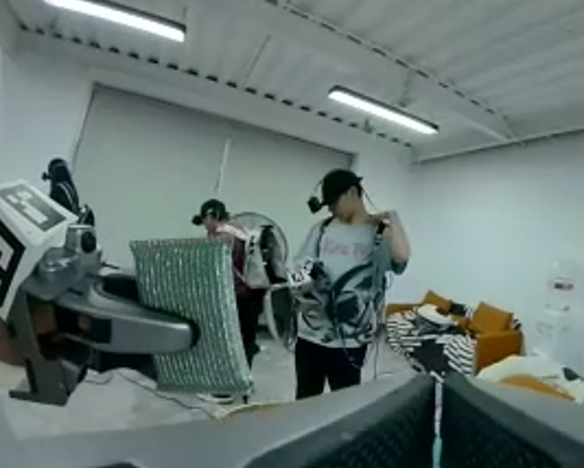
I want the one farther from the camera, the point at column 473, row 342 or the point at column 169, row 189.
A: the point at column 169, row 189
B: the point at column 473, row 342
A
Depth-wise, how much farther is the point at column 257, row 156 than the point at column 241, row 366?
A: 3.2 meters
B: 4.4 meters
B
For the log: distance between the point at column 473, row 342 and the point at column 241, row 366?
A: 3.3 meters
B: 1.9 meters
A
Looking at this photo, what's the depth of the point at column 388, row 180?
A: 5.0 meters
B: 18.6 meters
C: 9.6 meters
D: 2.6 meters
A
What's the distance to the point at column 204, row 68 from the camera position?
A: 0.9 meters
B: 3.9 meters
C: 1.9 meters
B
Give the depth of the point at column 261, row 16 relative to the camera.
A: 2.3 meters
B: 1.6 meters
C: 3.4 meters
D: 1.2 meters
A
